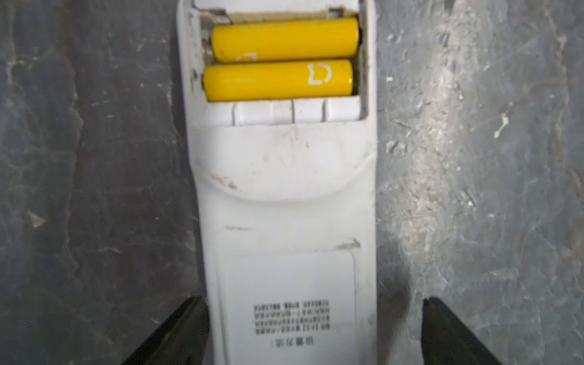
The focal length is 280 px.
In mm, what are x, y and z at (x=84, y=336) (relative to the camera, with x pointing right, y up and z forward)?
(-78, -54, 117)

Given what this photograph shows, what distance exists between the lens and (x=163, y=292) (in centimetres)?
11.2

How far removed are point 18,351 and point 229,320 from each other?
0.296 ft

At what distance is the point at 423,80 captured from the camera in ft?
0.298

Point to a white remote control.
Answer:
(287, 196)

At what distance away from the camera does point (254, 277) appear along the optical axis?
89mm

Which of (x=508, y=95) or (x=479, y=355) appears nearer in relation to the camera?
(x=479, y=355)

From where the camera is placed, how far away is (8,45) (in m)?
0.096

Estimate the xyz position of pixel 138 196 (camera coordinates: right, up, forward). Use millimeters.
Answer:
(-54, -4, 104)

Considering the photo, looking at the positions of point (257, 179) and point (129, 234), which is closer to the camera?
point (257, 179)

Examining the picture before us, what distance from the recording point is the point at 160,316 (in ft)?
0.373

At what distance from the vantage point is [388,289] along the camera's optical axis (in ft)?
0.352

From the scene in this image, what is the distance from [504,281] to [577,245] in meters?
0.030

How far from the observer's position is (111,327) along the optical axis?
0.115 m

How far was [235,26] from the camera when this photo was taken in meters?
0.079

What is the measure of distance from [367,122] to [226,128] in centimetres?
4.0

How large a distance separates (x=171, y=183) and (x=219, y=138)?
35 mm
